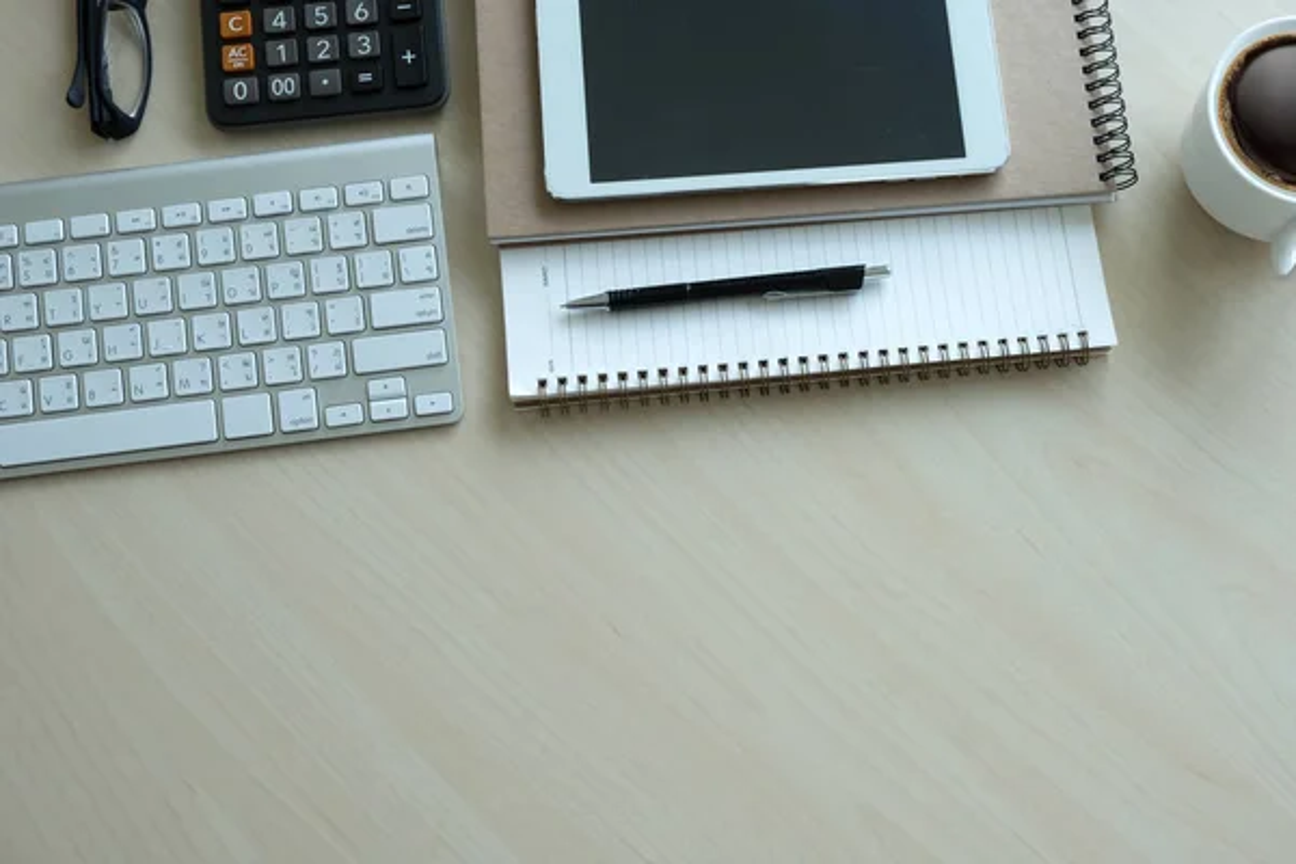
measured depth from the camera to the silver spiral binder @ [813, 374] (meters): 0.79
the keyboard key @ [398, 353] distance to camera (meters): 0.80
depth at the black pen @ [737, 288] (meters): 0.79
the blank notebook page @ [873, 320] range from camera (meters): 0.80
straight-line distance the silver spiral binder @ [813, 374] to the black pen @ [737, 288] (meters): 0.05
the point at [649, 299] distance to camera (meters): 0.79
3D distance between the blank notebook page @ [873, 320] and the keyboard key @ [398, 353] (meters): 0.20
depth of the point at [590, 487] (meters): 0.79
